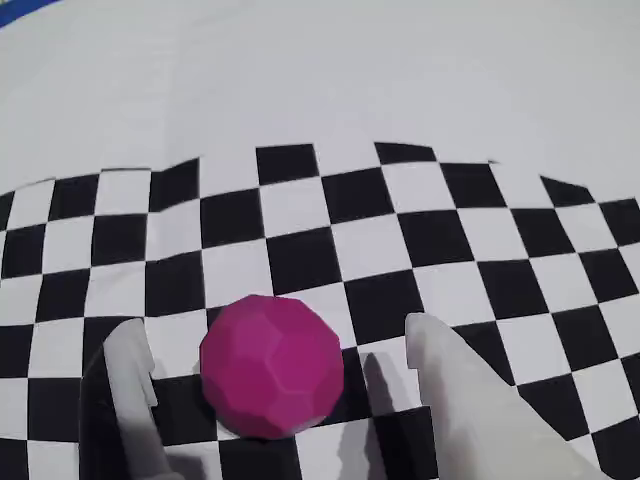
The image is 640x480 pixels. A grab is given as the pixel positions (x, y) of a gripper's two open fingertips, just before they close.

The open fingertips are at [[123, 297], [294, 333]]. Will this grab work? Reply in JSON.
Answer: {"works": false, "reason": "finger_hits_object"}

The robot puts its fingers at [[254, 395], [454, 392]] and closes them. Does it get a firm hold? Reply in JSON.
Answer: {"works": false, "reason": "finger_hits_object"}

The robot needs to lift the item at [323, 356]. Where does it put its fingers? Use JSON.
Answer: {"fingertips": [[173, 411], [385, 362]]}

